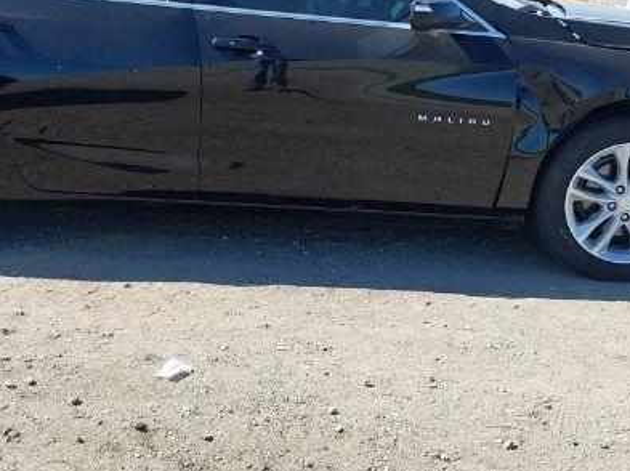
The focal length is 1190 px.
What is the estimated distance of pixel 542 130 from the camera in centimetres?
521

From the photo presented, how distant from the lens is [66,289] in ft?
16.5

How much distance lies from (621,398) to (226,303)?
1.61 metres

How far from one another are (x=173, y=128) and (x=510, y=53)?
1.50m

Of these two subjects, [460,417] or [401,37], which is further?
[401,37]

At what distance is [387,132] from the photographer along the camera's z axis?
5193 millimetres

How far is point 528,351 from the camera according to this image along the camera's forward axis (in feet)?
15.1

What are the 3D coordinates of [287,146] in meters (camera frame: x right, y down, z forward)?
(-0.12, -0.39, 5.20)

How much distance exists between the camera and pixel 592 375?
14.4 ft

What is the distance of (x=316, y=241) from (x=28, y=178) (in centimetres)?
141

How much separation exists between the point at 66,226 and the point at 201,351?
5.50ft

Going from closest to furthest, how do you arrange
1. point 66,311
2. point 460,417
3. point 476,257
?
point 460,417 → point 66,311 → point 476,257

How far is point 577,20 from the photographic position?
17.8 ft

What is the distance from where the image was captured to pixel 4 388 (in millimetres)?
4070

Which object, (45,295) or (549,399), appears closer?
(549,399)

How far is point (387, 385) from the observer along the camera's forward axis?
4228 mm

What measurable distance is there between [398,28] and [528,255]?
4.25 feet

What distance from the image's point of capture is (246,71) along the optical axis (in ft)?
16.8

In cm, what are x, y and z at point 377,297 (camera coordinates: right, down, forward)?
(26, 26, 506)

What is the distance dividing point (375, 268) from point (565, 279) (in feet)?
2.76

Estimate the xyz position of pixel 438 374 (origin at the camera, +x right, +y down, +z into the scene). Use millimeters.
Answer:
(441, 496, 4345)

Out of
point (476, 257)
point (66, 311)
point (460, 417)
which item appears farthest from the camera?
point (476, 257)

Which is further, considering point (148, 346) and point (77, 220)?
point (77, 220)
